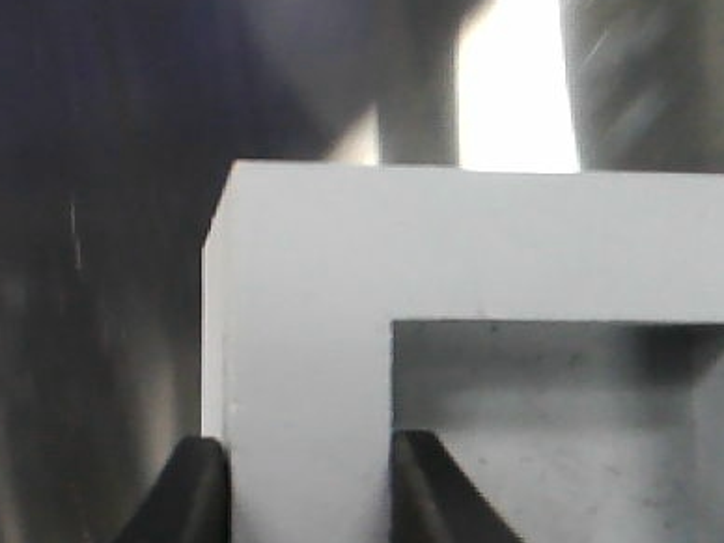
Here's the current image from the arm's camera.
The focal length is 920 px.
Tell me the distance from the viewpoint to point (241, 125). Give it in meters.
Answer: 0.27
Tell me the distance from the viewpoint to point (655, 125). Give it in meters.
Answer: 0.31
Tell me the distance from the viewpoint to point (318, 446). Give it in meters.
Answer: 0.11
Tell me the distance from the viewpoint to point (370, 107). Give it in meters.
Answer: 0.28
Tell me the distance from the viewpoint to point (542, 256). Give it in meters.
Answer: 0.12
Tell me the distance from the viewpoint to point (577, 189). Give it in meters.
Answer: 0.12
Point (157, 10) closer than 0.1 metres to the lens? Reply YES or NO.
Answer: NO
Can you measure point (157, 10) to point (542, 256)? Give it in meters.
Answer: 0.19
